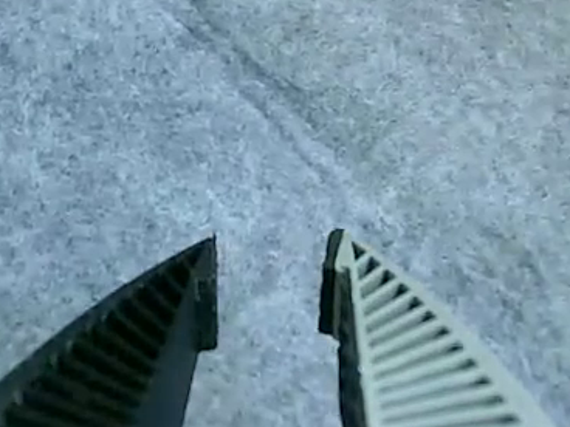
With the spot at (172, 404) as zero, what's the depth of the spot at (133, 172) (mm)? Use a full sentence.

Behind the spot at (172, 404), at a greater camera distance, sits the spot at (133, 172), by 38mm.

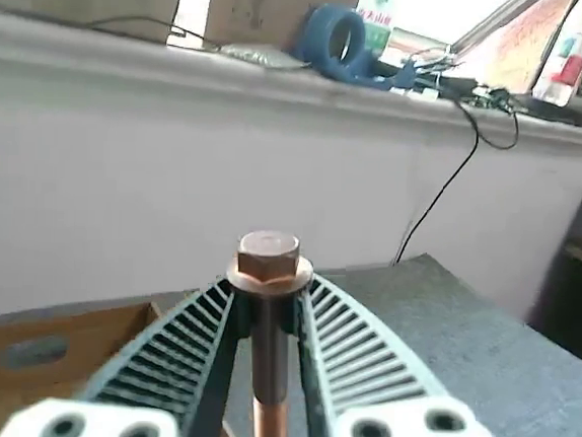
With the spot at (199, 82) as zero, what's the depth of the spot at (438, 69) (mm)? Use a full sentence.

Behind the spot at (199, 82), at a greater camera distance, sits the spot at (438, 69), by 283mm.

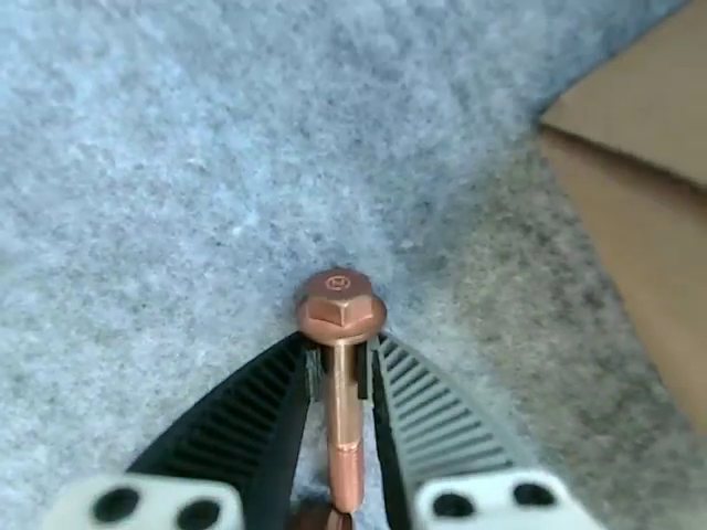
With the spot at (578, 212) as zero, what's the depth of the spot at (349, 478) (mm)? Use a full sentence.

Behind the spot at (578, 212), at a greater camera distance, sits the spot at (349, 478), by 25mm.

